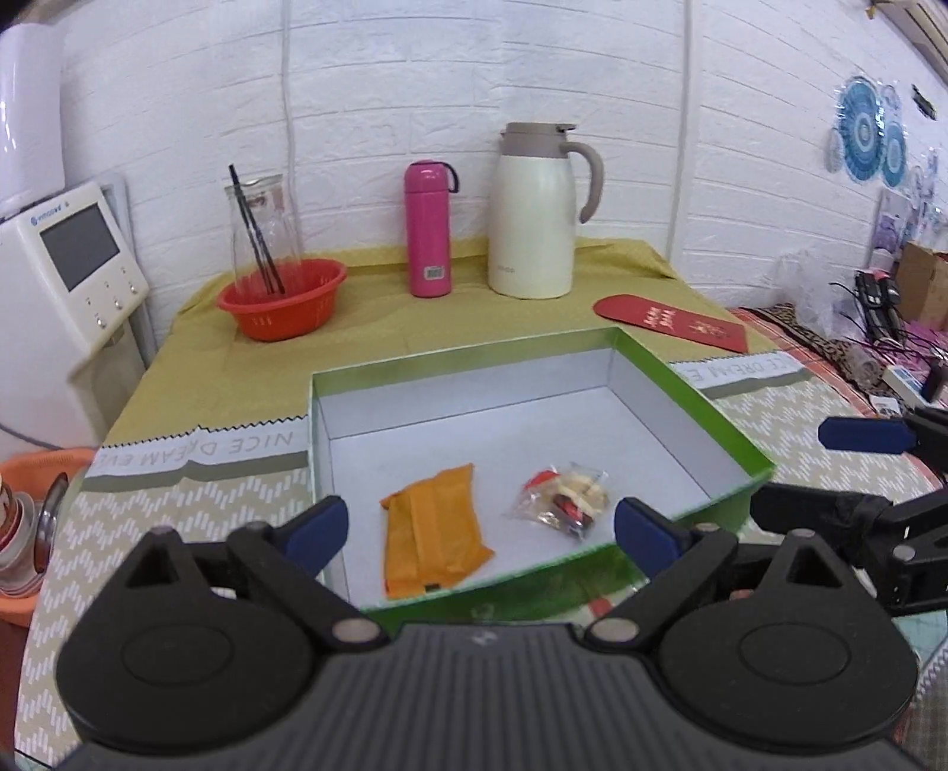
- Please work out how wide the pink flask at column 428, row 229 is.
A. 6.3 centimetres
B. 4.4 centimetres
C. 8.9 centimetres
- A
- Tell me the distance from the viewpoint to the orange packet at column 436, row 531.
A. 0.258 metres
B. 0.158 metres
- A
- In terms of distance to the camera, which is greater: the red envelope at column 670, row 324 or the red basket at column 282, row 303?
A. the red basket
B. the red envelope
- B
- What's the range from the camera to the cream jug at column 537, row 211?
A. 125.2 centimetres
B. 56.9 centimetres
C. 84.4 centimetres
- B
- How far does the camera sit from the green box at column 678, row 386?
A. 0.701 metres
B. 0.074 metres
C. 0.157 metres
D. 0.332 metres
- D
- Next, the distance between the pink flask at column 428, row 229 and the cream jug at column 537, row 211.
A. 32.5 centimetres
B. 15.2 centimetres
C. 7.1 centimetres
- B
